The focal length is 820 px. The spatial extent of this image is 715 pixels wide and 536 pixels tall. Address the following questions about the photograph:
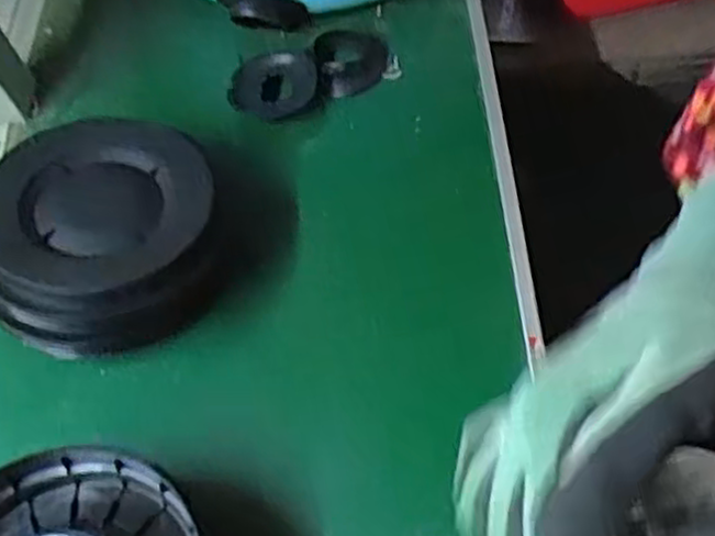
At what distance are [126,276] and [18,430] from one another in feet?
0.348

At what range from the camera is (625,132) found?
779 millimetres

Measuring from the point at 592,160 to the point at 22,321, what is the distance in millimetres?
550

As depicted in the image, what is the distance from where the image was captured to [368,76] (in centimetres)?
58.0

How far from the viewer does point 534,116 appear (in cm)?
75.7

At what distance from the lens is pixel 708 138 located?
13.06 inches

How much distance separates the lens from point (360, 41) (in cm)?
59.8

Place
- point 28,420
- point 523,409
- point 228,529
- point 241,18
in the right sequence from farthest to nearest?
point 241,18, point 28,420, point 228,529, point 523,409

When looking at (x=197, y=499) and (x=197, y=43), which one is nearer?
(x=197, y=499)

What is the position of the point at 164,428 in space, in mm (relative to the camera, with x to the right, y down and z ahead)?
(-102, 86, 447)

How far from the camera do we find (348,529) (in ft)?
1.352

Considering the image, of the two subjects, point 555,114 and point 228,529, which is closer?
point 228,529

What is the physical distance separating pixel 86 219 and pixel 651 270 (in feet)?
1.041

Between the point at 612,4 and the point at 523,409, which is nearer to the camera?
the point at 523,409

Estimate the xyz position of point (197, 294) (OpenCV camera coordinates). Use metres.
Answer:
(-0.090, 0.015, 0.472)

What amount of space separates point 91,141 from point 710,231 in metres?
0.365

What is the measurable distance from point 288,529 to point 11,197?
0.789ft

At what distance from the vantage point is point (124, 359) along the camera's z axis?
1.552ft

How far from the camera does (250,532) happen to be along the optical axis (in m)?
0.415

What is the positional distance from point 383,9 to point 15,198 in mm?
301

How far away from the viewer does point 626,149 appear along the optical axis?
2.583 ft

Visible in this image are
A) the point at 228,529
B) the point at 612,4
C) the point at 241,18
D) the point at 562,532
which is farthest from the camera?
the point at 612,4

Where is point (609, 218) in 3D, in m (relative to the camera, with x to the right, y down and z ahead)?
(0.257, -0.051, 0.819)
